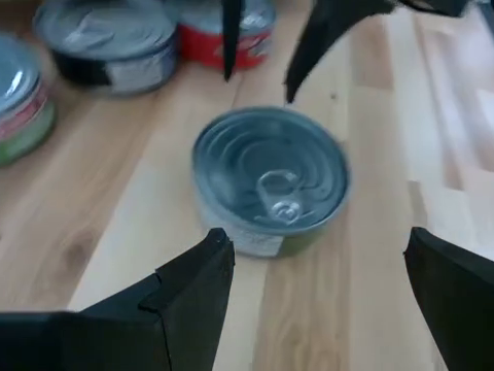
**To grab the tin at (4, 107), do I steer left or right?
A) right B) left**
B) left

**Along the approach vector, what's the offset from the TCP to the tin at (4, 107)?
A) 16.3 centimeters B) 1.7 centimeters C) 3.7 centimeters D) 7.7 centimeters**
D) 7.7 centimeters

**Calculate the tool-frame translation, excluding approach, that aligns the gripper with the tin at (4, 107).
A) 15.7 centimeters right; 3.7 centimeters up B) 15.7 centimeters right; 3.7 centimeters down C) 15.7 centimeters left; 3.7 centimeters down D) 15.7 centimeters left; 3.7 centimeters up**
D) 15.7 centimeters left; 3.7 centimeters up

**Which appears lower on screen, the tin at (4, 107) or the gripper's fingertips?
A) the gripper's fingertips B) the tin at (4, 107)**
A) the gripper's fingertips

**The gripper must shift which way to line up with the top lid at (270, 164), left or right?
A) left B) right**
A) left

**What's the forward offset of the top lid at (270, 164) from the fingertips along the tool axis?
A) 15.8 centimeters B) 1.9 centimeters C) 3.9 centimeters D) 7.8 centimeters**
D) 7.8 centimeters

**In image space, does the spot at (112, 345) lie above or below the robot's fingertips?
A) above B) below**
B) below

